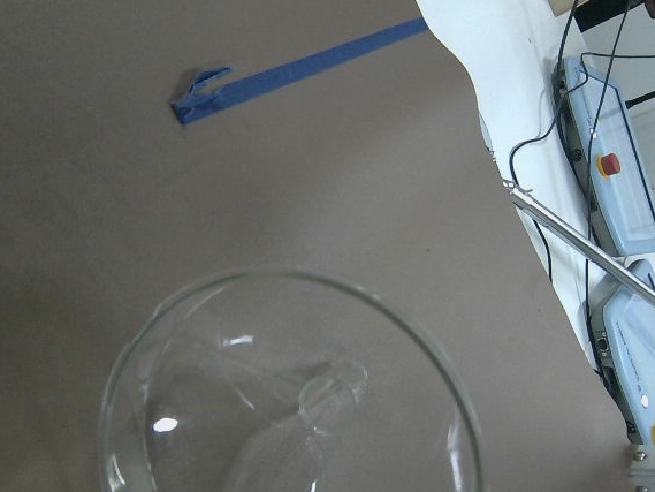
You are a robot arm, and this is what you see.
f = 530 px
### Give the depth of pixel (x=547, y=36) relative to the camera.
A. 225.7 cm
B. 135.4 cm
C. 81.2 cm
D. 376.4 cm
C

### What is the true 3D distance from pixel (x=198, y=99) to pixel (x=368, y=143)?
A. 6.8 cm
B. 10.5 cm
B

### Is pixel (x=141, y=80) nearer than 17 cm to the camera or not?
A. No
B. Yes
A

